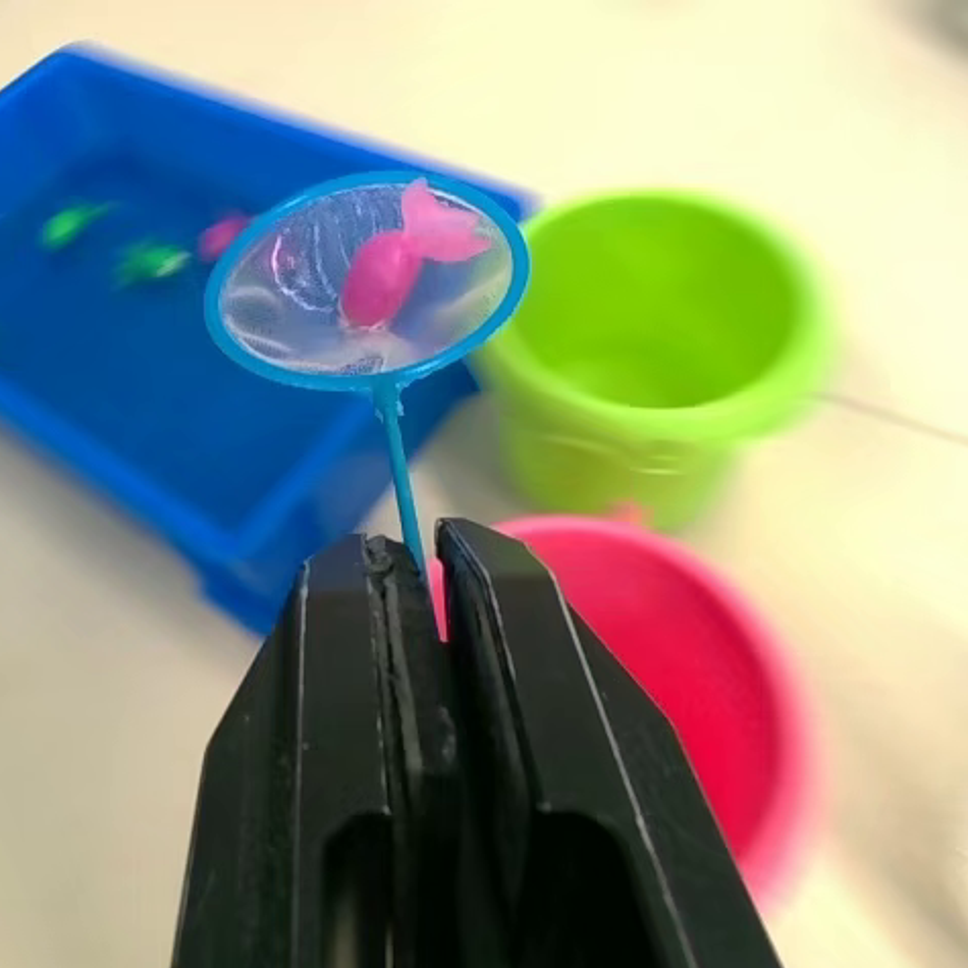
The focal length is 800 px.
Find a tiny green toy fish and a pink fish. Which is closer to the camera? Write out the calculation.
Tiny green toy fish: at (68, 223), depth ~ 44.7 cm
Pink fish: at (439, 233), depth ~ 18.4 cm
Compare the depths: 18.4 < 44.7
Answer: pink fish
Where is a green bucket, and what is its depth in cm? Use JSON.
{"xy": [665, 337], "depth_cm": 31.4}
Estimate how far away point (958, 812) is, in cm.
24.2
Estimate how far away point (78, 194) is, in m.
0.462
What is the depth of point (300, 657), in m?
0.066
